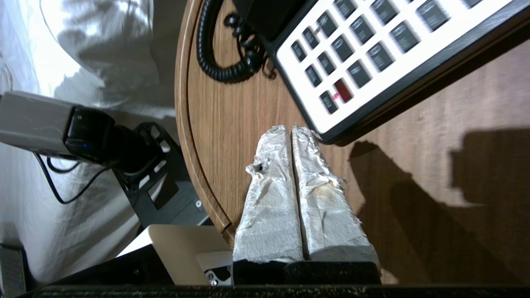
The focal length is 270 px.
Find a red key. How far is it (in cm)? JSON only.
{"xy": [342, 90], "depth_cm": 16.9}
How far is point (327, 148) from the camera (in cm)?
21.5
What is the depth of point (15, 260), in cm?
92.6
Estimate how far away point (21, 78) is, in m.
0.859
